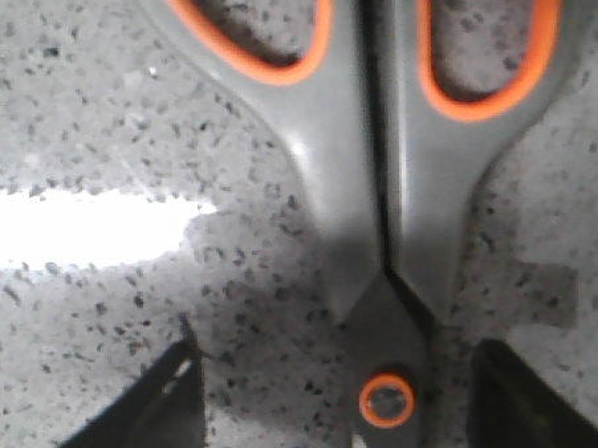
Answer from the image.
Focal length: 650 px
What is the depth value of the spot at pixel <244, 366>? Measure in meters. 0.134 meters.
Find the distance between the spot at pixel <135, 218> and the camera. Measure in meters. 0.129 meters.
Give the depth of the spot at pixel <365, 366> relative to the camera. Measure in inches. 5.0 inches.
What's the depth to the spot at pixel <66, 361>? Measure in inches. 5.3 inches.
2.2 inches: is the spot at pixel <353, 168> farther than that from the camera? Yep.
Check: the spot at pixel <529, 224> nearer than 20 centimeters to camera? Yep.
